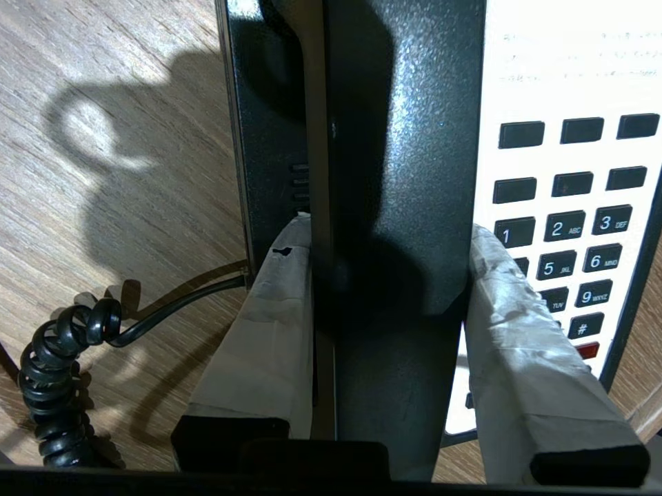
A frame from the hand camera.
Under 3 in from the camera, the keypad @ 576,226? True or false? false
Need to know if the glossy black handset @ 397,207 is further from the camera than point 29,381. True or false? false
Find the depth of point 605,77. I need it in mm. approx. 144 mm
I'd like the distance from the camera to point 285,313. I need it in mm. approx. 101 mm
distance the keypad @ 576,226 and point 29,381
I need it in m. approx. 0.198 m
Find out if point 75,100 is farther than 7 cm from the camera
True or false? true
